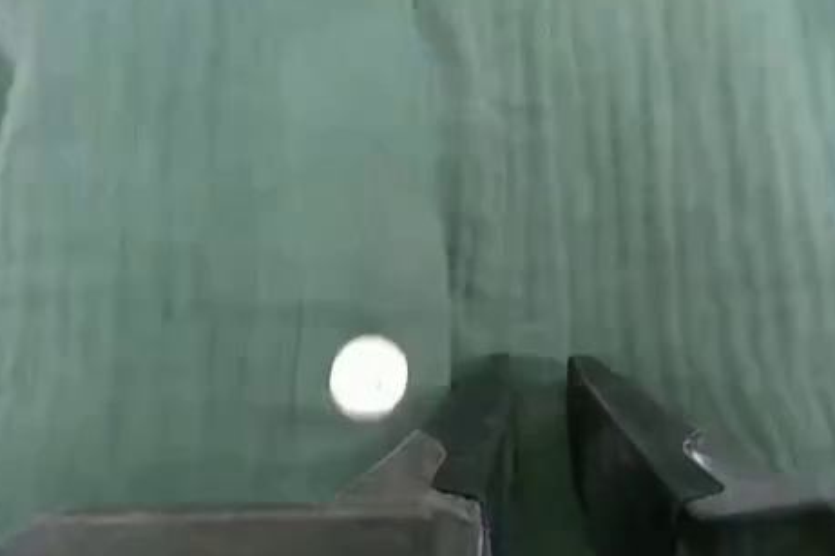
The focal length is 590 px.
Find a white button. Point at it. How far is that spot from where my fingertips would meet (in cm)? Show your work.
Where the fingertips would meet: pixel (539, 385), depth: about 11.0 cm
White button: pixel (368, 377), depth: about 11.2 cm
Forward = object depth - fingertip depth = 11.2 - 11.0 = 0.2 cm
Right of the fingertips: about -3.2 cm
Down from the fingertips: about -0.1 cm
Distance = sqrt(forward^2 + right^2 + down^2) = sqrt(0.2^2 + (-3.2)^2 + (-0.1)^2) = 3.2 cm
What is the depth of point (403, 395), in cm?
11.1
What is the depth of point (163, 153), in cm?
12.3
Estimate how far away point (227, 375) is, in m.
0.11
